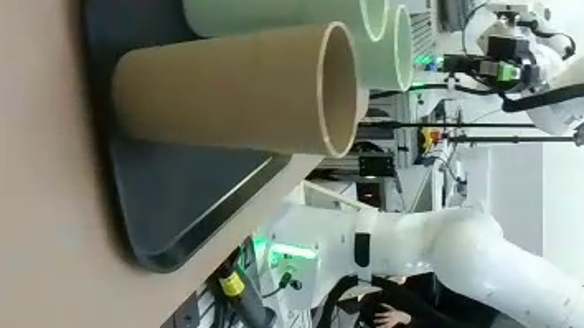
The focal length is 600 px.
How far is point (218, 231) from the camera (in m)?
0.52
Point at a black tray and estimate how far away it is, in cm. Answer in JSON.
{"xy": [174, 193], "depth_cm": 47.5}
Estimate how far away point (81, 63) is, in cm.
37.2
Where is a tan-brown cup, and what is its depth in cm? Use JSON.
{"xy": [276, 89], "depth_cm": 34.9}
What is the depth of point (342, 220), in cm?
99.7
